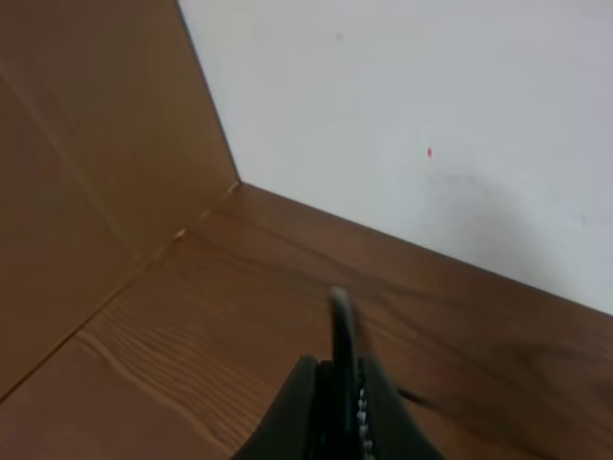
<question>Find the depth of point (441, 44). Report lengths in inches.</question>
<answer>I'd estimate 15.4 inches.</answer>
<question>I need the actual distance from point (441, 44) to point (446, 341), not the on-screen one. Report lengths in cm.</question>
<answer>Close to 33.4 centimeters.</answer>
